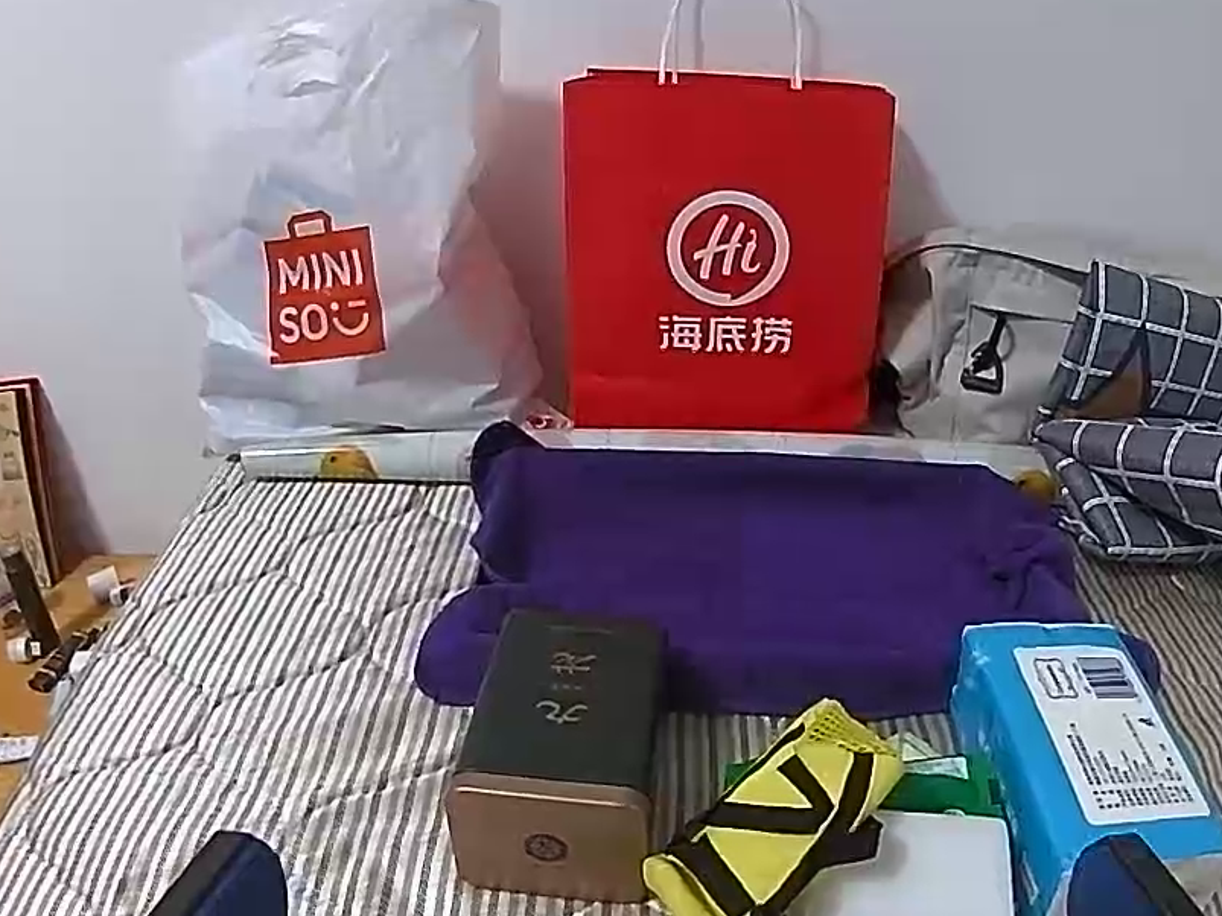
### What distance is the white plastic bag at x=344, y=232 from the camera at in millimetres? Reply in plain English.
561 millimetres or so.

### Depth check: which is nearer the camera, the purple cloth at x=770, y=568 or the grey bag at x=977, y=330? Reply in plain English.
The purple cloth is closer.

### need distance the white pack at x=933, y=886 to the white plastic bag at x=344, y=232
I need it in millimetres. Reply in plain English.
Roughly 522 millimetres.

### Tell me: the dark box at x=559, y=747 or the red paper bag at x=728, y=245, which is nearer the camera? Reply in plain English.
The dark box is closer to the camera.

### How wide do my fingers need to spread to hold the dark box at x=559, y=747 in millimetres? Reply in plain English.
About 79 millimetres across.

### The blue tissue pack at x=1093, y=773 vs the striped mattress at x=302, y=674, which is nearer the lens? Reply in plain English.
The blue tissue pack is in front.

